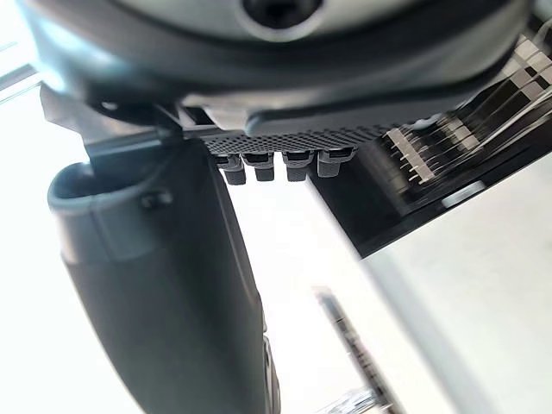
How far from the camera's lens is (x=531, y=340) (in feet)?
1.138

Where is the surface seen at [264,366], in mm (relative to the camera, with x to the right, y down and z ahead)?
(-5, 48, 81)

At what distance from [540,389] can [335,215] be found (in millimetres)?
358

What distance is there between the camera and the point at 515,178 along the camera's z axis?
1.326 ft

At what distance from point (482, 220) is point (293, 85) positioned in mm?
460

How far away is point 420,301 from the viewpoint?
363 mm

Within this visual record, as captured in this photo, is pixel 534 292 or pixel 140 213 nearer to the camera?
pixel 140 213

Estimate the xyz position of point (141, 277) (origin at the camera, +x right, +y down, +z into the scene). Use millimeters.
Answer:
(-26, 12, 49)

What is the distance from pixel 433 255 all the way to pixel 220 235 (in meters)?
0.402

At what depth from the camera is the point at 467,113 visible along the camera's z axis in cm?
43.5

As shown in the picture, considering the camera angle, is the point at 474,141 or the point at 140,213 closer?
the point at 140,213

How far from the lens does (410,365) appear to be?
1.033 ft

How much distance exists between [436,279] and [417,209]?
10.5 cm

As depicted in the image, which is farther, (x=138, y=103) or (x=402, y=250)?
(x=402, y=250)

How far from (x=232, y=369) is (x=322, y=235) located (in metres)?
0.297

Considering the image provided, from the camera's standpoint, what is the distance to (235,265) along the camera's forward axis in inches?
2.63

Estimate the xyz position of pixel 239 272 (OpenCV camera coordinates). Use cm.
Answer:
(-1.1, 1.6, 6.8)

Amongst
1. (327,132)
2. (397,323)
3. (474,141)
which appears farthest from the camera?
(474,141)

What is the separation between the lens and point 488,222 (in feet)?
1.274

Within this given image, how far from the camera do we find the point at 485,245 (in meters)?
0.380

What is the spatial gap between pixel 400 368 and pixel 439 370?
72 mm

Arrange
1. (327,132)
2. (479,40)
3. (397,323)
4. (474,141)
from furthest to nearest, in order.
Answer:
(474,141), (397,323), (327,132), (479,40)

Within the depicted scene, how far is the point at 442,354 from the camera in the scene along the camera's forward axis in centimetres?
34.6
